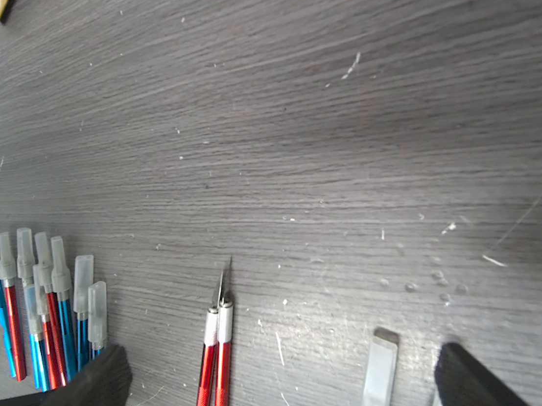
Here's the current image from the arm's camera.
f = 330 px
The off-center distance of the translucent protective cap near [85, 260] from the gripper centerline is 161 millimeters to the left.
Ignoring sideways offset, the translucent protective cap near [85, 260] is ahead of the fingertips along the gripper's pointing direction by 137 millimeters.
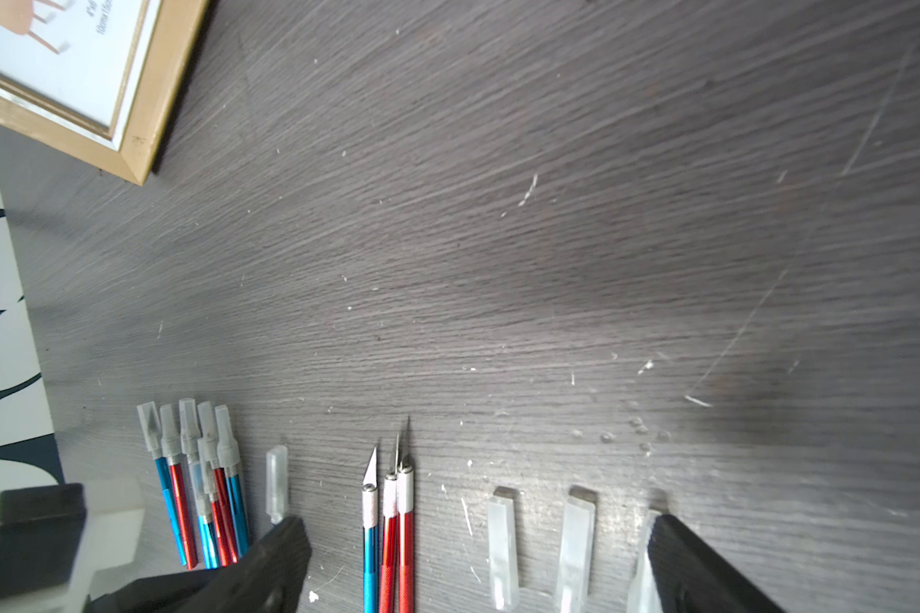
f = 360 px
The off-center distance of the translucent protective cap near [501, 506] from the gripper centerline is 5 millimeters to the right.
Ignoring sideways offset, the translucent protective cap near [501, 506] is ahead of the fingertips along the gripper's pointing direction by 45 millimeters.
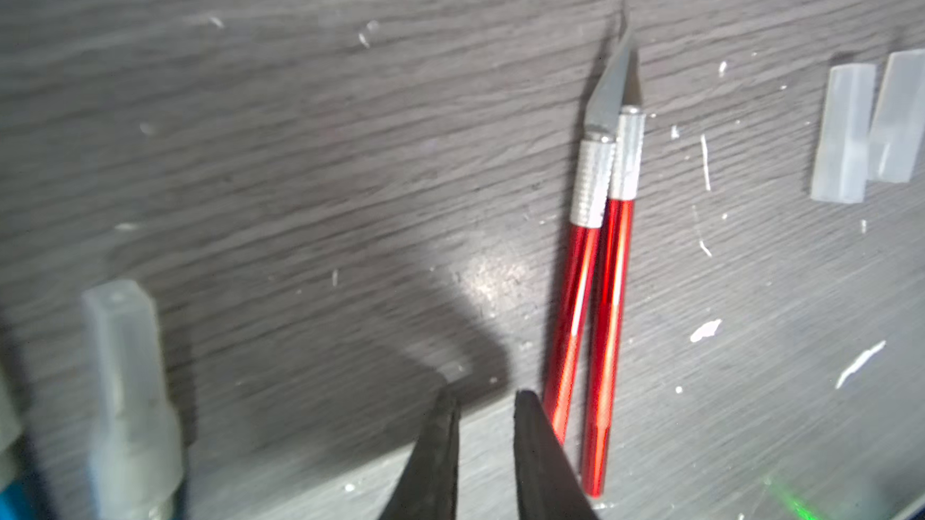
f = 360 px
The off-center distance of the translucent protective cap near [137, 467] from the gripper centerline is 62 millimeters to the left.
